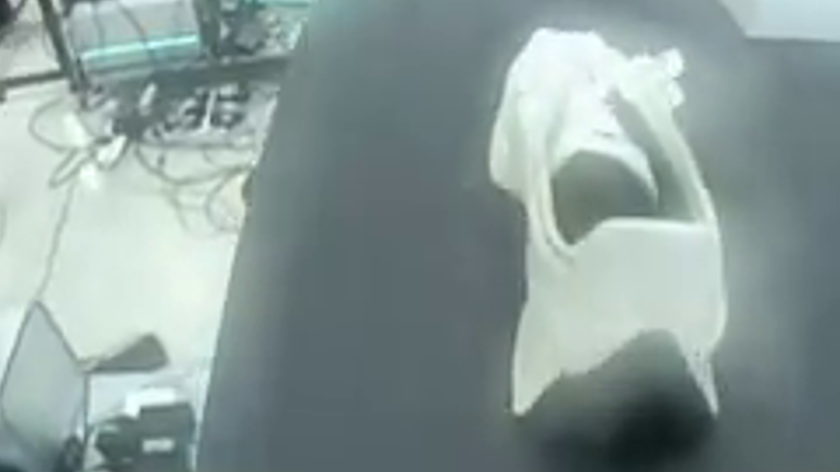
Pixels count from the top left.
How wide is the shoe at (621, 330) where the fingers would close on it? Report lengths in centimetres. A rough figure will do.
8 centimetres
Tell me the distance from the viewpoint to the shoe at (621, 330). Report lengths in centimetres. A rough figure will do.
29 centimetres
